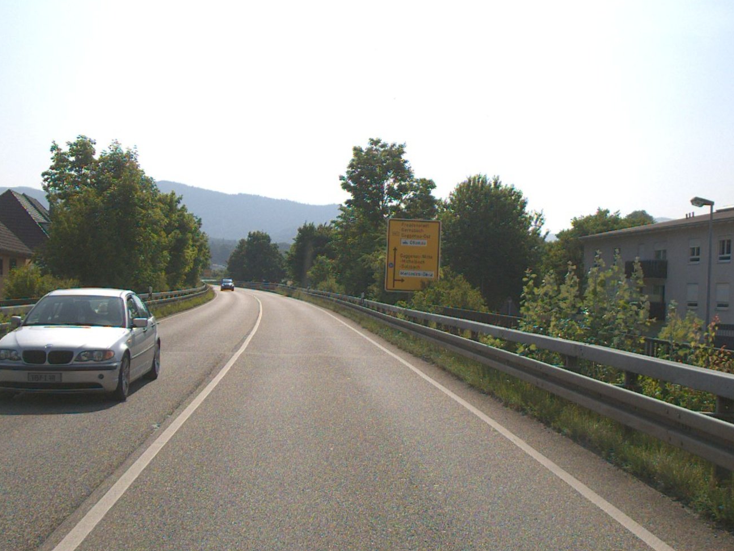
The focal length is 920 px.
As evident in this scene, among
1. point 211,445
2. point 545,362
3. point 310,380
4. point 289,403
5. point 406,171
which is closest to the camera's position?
point 211,445

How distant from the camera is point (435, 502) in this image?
6584 millimetres

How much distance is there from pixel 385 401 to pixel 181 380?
4.01 metres

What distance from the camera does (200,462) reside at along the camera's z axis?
7.92m

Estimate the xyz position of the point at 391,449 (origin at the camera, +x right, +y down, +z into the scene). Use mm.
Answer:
(238, 1573, 8741)

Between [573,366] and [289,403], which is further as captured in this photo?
[289,403]

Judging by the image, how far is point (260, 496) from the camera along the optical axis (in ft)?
22.0

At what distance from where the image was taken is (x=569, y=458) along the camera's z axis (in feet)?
27.5

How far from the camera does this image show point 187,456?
26.7 feet

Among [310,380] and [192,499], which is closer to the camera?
[192,499]

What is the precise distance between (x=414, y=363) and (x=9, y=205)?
67589mm

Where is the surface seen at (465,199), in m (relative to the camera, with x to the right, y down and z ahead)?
(7.58, -5.61, 71.34)

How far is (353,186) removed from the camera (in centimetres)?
5841

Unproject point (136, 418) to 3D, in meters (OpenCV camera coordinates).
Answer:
(-2.68, 1.59, 10.54)

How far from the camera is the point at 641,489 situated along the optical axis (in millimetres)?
7219

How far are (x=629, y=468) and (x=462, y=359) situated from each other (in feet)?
27.5

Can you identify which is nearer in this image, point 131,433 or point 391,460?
point 391,460

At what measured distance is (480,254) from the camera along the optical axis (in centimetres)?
6999

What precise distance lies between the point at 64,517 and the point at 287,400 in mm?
6357

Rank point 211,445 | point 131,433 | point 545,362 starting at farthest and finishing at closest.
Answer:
1. point 545,362
2. point 131,433
3. point 211,445

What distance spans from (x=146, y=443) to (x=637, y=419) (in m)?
4.54

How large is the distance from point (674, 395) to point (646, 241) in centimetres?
5955

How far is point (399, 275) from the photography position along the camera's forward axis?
131 feet
